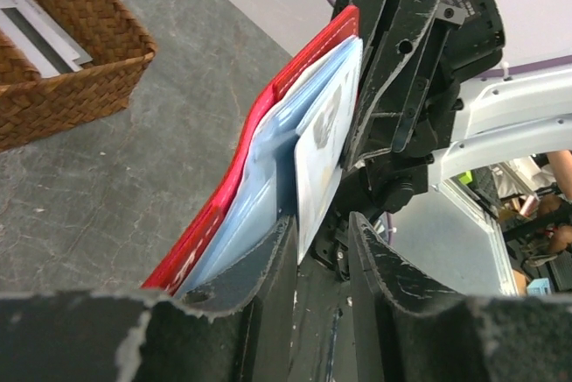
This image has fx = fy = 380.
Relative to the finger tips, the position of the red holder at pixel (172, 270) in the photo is lower.
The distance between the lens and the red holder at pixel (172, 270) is 107 millimetres.
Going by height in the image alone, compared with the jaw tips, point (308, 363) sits lower.
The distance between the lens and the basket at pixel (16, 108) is 241 millimetres.
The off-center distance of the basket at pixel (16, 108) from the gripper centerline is 197 millimetres to the left.
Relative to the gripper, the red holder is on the left.
